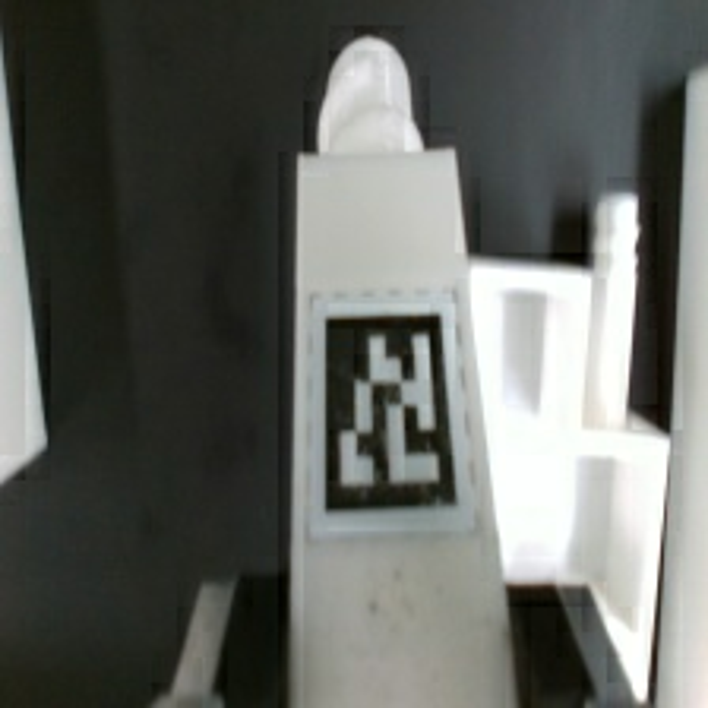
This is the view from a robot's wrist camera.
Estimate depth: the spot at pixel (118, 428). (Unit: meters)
About 0.189 m.
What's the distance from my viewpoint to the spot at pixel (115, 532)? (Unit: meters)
About 0.192 m.
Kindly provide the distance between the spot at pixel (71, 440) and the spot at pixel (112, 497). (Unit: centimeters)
About 1.9 cm.
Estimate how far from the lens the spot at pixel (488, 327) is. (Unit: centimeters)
About 19.1 cm.
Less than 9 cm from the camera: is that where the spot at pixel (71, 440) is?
No.
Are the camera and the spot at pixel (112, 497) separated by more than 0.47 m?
No.
